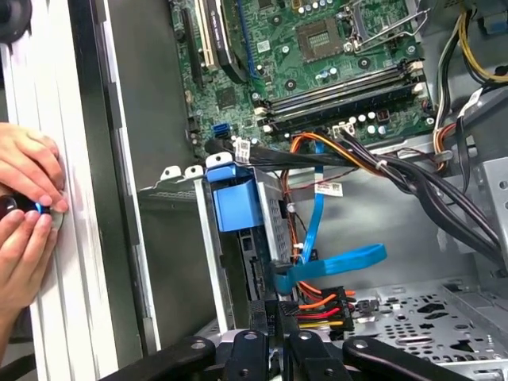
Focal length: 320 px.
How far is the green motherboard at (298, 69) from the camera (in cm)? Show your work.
True size: about 24.9 cm
Opposite edges: (183, 79), (421, 59)
Apparent size = sqrt((421 - 183)^2 + (79 - 59)^2) = 239 px
Depth = focal length * true size / apparent size = 320 * 24.9 / 239 = 33.3 cm
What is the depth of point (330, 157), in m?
0.266
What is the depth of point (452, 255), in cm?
29.5
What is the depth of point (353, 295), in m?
0.313
